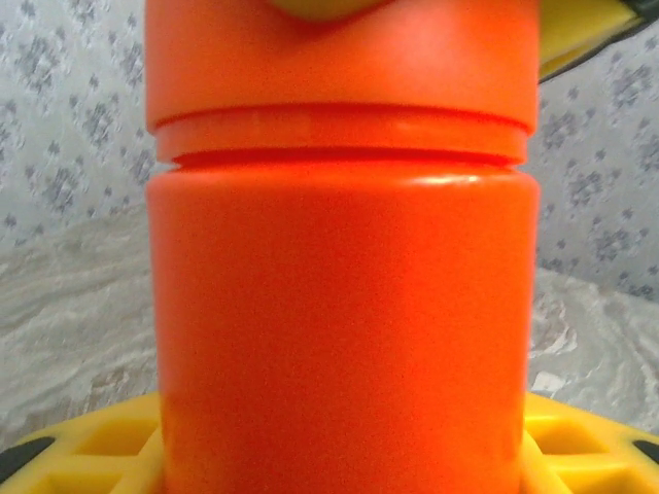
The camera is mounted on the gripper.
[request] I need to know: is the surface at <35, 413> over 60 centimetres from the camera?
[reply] no
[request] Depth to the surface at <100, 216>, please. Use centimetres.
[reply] 47.4 centimetres
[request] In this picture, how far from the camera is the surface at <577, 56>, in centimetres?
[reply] 8.0 centimetres
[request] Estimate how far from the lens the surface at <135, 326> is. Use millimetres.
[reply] 323 millimetres
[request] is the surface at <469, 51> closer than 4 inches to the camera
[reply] yes
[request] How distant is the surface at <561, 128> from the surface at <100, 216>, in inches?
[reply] 23.0 inches
